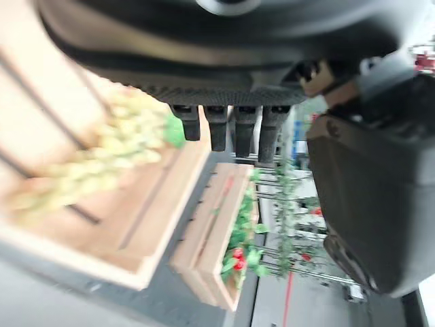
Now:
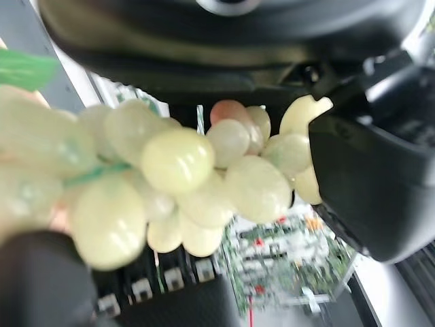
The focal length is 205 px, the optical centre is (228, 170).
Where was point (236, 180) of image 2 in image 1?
out of view
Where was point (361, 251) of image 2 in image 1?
on the gripper
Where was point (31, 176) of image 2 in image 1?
out of view
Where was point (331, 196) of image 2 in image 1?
on the gripper
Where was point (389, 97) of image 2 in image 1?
on the gripper
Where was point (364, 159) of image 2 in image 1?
on the gripper
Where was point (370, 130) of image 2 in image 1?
on the gripper
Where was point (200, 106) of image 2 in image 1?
on the gripper
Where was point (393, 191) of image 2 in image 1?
on the gripper
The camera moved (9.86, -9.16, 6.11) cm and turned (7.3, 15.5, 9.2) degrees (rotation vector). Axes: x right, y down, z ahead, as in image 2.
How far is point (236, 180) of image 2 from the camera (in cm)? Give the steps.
Match in image 1: out of view, so can't triangulate
Depth by eye ≈ 7.4 cm
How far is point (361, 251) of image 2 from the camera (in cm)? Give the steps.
Match in image 1: it moves with the camera, so can't triangulate
Depth by eye ≈ 8.1 cm
